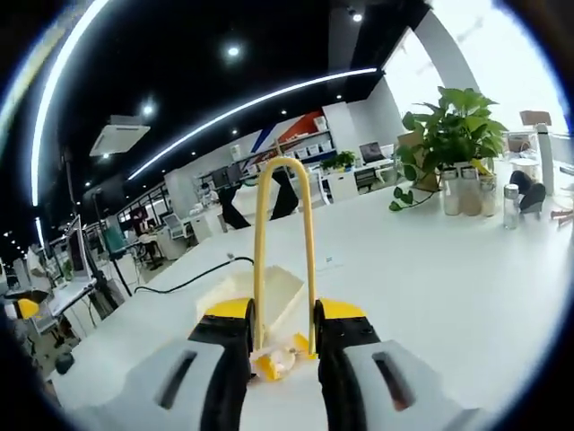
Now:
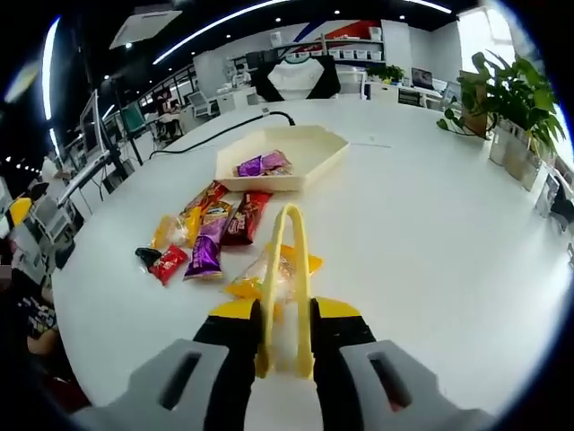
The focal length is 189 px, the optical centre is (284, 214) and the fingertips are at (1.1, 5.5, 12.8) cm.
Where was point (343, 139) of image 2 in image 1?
[300, 279]
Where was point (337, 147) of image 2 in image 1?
[296, 289]
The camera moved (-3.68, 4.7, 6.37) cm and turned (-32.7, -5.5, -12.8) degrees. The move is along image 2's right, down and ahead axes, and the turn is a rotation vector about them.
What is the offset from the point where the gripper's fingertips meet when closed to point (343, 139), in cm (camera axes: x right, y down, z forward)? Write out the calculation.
Match in image 1: (300, 279)
Lens distortion: too large to triangulate
Depth ≈ 26.2 cm
Right of the camera ≈ 9.1 cm
Down from the camera ≈ -11.3 cm
From the fingertips = (right, down, depth) − fingertips = (9.1, -11.3, 26.2) − (1.1, 5.5, 12.8) = (8.0, -16.8, 13.4) cm
Between the fingers? no
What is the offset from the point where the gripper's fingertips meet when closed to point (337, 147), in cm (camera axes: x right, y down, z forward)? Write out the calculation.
Match in image 1: (296, 289)
Lens distortion: too large to triangulate
Depth ≈ 26.7 cm
Right of the camera ≈ 8.1 cm
Down from the camera ≈ -10.1 cm
From the fingertips = (right, down, depth) − fingertips = (8.1, -10.1, 26.7) − (1.1, 5.5, 12.8) = (7.0, -15.6, 13.9) cm
Between the fingers? no
